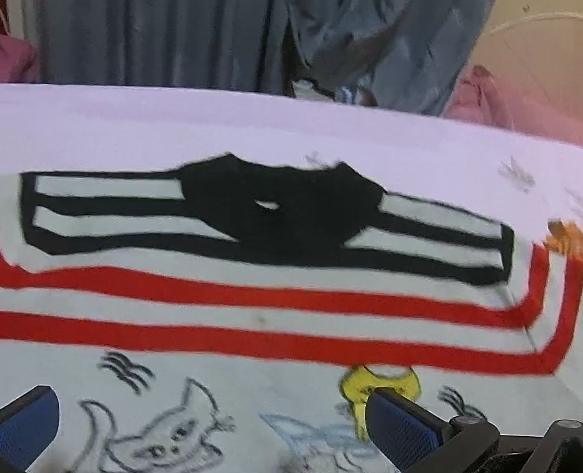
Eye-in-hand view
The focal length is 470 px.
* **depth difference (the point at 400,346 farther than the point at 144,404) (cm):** 5.9
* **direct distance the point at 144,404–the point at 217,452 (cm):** 4.3
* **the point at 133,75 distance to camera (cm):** 139.8
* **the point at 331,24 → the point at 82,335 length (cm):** 132.9
